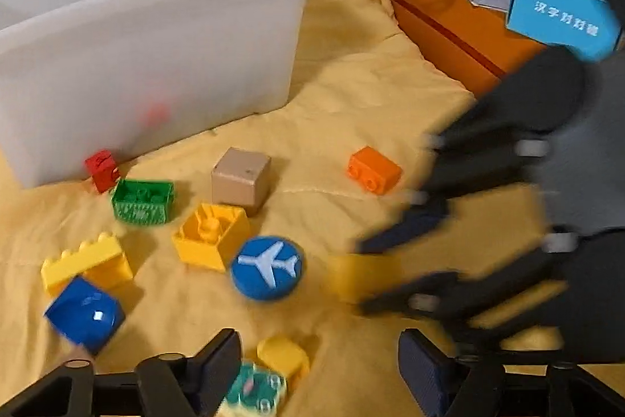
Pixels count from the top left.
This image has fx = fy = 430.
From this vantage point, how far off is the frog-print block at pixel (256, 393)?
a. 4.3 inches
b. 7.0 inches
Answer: b. 7.0 inches
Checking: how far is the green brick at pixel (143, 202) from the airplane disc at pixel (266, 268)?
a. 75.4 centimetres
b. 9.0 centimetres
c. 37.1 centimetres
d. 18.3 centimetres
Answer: b. 9.0 centimetres
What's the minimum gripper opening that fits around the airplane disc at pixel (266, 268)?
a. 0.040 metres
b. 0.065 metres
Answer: a. 0.040 metres
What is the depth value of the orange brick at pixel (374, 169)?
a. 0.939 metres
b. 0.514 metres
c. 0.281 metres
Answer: c. 0.281 metres
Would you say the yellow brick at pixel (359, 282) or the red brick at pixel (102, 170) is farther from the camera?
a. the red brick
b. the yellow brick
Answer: a. the red brick
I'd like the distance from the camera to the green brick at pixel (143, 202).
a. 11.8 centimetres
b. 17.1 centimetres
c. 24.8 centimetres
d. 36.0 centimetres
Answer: c. 24.8 centimetres
